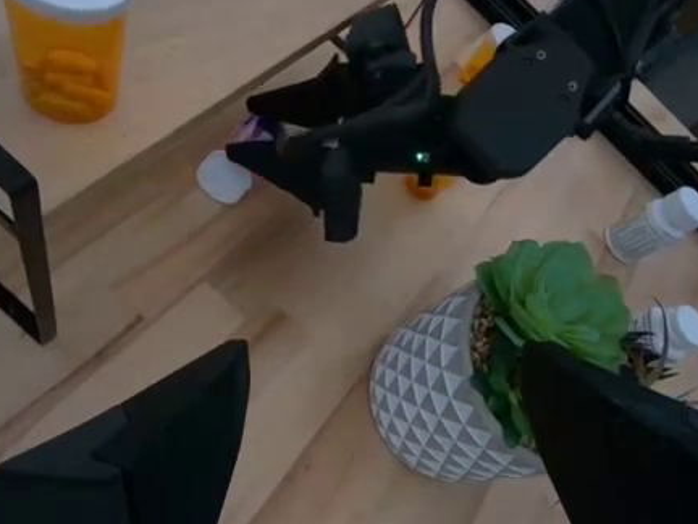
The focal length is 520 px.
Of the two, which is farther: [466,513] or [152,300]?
[466,513]

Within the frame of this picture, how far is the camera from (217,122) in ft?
1.48

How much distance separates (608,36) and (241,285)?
0.977 ft

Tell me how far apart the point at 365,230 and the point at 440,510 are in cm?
23.6

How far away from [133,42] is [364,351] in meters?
0.27

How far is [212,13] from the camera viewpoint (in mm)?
295

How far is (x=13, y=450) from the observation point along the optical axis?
0.964ft

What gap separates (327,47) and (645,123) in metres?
0.46

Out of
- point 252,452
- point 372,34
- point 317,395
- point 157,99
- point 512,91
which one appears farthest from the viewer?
point 317,395

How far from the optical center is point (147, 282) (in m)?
0.37

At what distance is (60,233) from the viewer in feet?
1.17

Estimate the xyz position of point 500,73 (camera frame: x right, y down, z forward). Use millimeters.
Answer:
(80, -100, 282)

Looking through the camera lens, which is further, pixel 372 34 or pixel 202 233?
pixel 202 233

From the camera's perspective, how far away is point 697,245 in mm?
693

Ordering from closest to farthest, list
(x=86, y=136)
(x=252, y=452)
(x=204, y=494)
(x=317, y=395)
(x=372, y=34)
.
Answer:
(x=204, y=494)
(x=86, y=136)
(x=372, y=34)
(x=252, y=452)
(x=317, y=395)

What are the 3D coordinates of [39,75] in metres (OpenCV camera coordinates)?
(-0.121, -0.073, 0.204)

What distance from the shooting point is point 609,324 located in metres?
0.31

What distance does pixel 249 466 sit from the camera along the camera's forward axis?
344 millimetres

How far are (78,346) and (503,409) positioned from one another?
0.26 meters

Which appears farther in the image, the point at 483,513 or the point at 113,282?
the point at 483,513

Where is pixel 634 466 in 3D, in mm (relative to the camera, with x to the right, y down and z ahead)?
(40, 28, 72)

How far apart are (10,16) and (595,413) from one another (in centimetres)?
22.0

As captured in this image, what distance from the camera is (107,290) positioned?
0.35 meters
